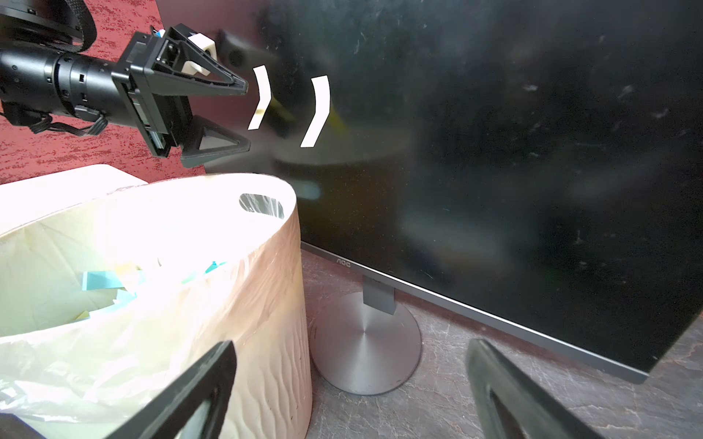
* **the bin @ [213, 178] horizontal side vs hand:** left
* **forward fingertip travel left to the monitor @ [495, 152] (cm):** 14
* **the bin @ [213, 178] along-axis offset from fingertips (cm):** 27
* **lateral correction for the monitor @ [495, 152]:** right
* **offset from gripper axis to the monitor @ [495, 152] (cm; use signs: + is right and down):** [12, -4]
